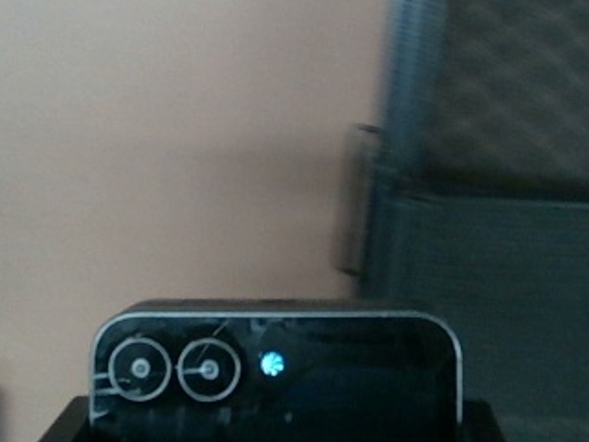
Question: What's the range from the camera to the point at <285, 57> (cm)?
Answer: 40.0 centimeters

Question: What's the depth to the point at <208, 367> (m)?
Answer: 0.137 meters

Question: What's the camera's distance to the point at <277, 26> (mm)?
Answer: 395 millimeters

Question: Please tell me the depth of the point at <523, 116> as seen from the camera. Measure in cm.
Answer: 41.4 centimeters

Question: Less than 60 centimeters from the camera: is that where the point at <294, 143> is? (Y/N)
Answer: Y

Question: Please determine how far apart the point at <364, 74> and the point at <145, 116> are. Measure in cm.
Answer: 12.7 centimeters

